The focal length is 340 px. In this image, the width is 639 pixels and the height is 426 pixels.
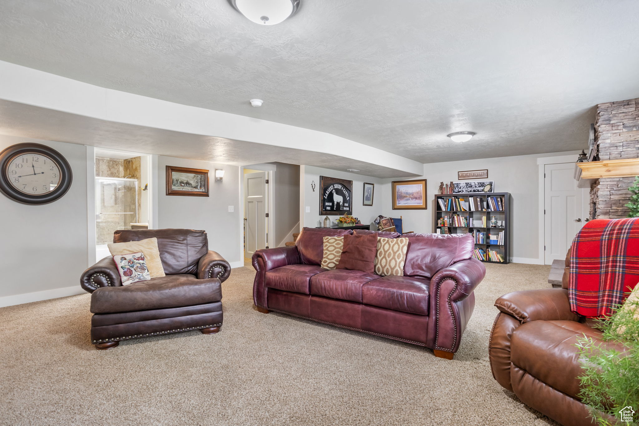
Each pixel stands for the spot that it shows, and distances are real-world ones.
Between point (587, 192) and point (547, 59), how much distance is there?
15.8 feet

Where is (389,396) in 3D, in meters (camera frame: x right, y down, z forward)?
(0.41, 1.07, 1.96)

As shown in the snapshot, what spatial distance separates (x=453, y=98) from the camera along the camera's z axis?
345 centimetres

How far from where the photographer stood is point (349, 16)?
2.02 meters

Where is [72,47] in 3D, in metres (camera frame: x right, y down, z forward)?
(-1.75, -1.17, 2.38)

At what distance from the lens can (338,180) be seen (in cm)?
707

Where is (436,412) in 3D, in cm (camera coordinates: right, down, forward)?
(63, 107, 181)

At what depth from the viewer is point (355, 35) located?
88.5 inches

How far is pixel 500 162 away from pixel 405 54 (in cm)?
554

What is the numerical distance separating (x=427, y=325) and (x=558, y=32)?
7.17 feet

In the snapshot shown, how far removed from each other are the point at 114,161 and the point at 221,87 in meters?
4.64

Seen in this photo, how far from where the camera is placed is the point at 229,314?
3.52 metres

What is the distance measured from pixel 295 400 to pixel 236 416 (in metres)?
0.34

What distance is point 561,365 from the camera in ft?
4.96

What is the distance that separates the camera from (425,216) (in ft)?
26.4

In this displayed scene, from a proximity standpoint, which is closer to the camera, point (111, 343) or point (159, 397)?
point (159, 397)

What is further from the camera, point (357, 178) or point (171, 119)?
point (357, 178)

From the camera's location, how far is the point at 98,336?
2590 mm

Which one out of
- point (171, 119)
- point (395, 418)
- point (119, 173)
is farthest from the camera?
point (119, 173)

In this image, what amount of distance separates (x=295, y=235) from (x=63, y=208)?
3.45 m

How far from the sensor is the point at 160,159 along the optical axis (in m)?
5.30

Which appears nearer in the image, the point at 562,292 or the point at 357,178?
the point at 562,292

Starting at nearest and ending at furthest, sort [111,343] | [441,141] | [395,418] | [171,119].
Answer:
1. [395,418]
2. [111,343]
3. [171,119]
4. [441,141]
